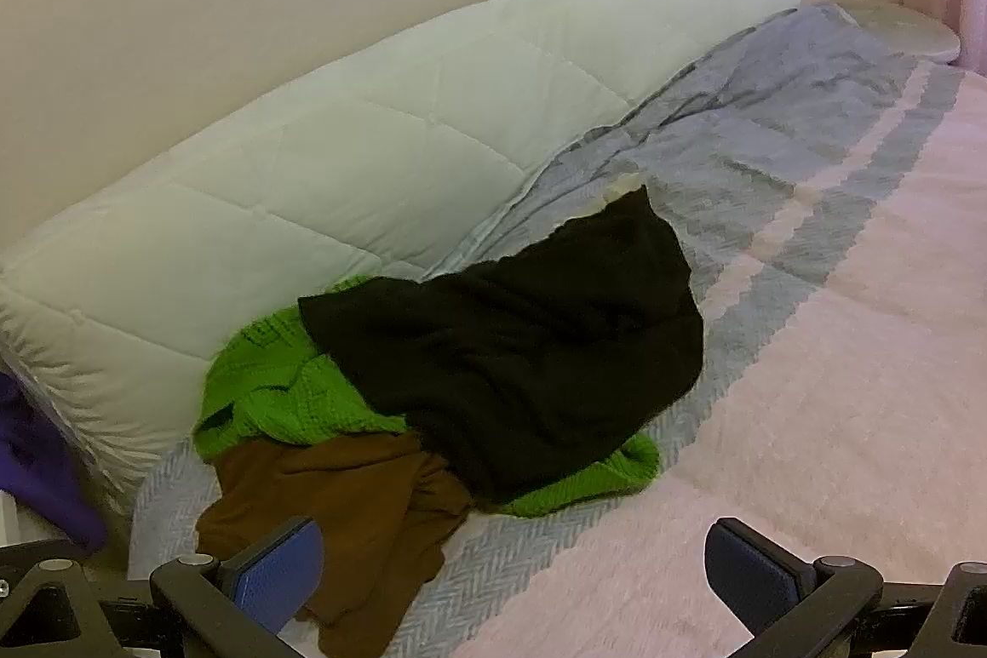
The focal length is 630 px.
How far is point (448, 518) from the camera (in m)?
0.506
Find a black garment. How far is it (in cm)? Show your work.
Location: (523, 365)
Opposite edges: (375, 409), (694, 305)
Size in the image = sqrt((694 - 375)**2 + (409 - 305)**2) = 336 px
True size ~ 31.7 cm
Depth = focal length * true size / size in the image = 630 * 31.7 / 336 = 59.4 cm
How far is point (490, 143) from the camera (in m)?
0.739
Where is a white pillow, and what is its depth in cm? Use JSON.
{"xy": [376, 158], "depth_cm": 66.5}
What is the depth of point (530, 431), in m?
0.527
